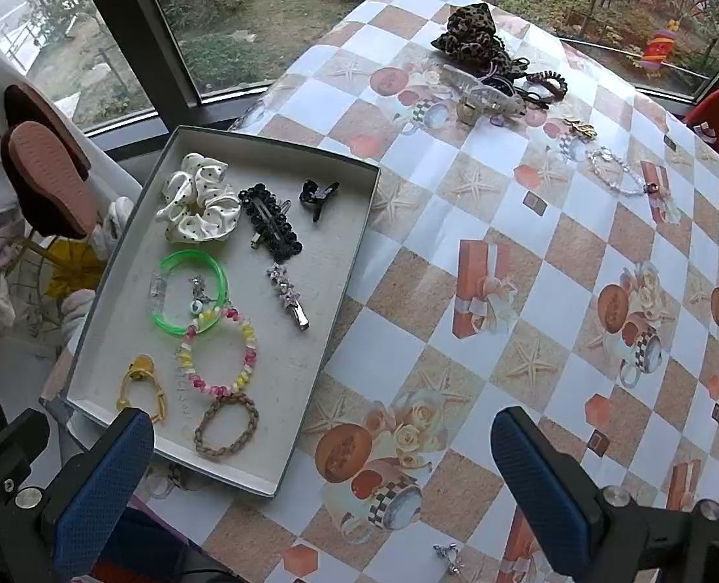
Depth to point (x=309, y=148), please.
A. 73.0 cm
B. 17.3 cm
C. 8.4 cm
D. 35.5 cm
D
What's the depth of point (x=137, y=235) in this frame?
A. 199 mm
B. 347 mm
B
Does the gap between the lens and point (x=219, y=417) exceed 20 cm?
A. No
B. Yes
B
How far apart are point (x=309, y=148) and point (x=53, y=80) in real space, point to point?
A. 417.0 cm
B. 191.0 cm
B
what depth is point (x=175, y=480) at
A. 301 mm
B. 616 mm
A
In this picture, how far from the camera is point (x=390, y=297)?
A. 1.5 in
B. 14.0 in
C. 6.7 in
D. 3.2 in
B
